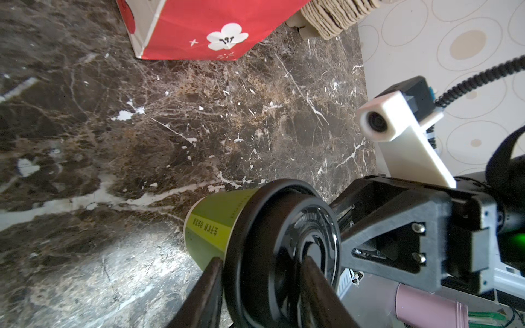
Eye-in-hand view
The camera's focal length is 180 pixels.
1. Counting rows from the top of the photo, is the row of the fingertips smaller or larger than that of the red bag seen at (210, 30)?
Larger.
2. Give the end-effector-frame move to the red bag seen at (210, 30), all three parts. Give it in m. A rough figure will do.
Left by 0.04 m; up by 0.11 m; forward by 0.10 m.
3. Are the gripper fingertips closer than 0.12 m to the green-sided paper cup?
Yes.
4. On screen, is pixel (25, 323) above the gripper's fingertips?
No.
